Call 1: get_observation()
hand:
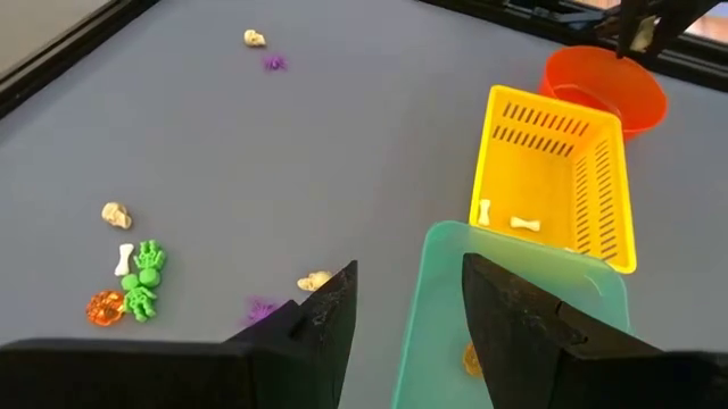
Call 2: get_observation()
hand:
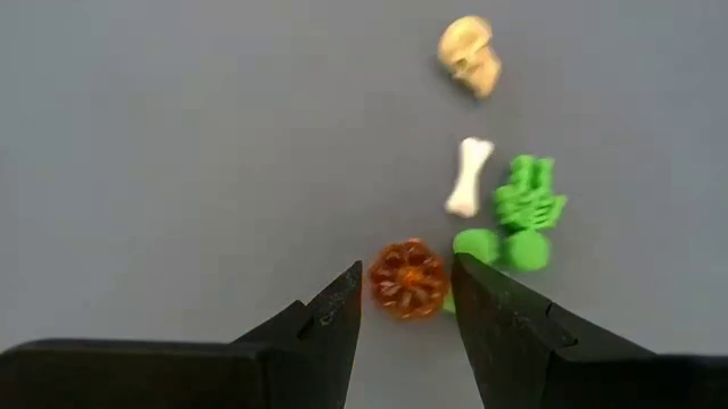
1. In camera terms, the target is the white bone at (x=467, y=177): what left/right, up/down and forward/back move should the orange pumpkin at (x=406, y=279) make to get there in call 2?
19 mm right, 30 mm up, 6 mm forward.
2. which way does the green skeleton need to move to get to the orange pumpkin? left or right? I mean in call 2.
Left.
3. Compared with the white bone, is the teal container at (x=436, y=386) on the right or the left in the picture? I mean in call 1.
Right.
